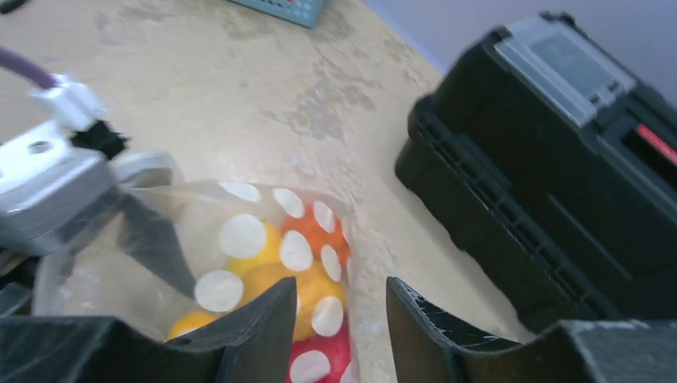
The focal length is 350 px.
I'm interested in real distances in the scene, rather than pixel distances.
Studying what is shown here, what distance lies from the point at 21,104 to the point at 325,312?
421 mm

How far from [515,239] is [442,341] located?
0.983 feet

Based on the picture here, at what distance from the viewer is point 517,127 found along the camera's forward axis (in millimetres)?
313

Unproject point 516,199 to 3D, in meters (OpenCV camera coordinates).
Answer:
(0.167, 0.003, 0.335)

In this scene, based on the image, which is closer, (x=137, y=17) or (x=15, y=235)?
(x=15, y=235)

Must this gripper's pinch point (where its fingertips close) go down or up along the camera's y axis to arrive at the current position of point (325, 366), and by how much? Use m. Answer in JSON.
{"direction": "down", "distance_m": 0.091}

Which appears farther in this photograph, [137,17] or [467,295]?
[137,17]

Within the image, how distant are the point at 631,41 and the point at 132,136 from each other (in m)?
0.619

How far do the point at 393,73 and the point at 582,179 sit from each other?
1.248ft

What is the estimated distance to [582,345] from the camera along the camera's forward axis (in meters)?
0.032

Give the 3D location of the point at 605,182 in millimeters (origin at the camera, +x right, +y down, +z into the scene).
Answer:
(210, -11, 276)

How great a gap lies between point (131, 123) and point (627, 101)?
20.96 inches

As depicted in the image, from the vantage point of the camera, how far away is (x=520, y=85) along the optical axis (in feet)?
0.977

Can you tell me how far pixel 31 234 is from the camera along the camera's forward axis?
5.40 inches

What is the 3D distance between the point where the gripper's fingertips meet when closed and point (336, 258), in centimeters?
13.3

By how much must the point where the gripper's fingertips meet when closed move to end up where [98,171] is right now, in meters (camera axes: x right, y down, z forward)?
(-0.104, -0.046, 0.001)

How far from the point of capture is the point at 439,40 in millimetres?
622

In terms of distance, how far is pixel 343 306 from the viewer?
0.888 ft

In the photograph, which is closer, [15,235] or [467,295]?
[15,235]

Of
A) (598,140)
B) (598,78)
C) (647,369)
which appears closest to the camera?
(647,369)

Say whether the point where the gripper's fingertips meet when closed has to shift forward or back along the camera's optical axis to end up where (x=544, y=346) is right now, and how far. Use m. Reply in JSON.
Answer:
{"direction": "back", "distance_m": 0.112}

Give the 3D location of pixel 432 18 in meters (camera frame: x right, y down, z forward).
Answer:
(0.156, -0.316, 0.615)

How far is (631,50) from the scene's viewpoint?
0.431 m

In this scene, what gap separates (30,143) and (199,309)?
0.140 m

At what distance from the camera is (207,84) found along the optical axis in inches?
18.60

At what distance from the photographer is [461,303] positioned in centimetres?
40.4

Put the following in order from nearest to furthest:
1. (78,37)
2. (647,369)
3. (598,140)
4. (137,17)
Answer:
(647,369), (598,140), (78,37), (137,17)
